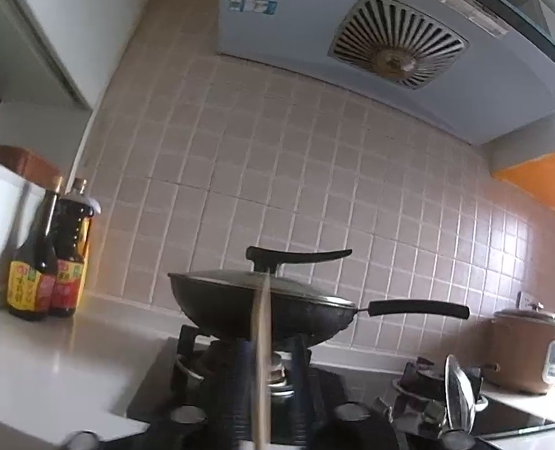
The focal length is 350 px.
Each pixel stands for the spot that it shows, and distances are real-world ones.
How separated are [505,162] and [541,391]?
2.411 ft

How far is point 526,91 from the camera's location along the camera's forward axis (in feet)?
2.249

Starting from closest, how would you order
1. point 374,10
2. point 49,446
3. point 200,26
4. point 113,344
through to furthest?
1. point 49,446
2. point 113,344
3. point 374,10
4. point 200,26

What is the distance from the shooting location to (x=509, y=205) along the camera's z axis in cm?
103.6

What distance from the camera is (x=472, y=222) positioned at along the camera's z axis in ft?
3.240

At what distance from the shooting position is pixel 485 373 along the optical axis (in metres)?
0.828

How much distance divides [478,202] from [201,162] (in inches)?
34.31

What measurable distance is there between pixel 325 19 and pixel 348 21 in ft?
0.180

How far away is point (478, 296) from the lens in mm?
960

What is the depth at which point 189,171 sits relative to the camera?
82.8 centimetres

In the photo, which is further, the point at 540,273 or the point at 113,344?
the point at 540,273

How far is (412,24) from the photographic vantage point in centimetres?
65.3

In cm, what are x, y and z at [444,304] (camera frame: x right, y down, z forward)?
(27.1, 12.2, 50.0)

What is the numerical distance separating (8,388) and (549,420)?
0.860m

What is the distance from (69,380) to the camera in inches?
12.44

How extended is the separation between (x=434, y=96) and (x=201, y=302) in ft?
2.842

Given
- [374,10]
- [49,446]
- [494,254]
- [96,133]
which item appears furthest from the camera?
[494,254]

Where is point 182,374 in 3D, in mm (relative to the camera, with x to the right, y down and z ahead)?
(-139, 217, 457)

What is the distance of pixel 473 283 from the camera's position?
3.150 ft

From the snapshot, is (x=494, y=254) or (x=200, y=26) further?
(x=494, y=254)

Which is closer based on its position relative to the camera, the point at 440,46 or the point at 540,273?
the point at 440,46

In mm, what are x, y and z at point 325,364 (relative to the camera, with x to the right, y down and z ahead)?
(117, 331, 771)

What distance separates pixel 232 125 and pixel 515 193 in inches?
39.99
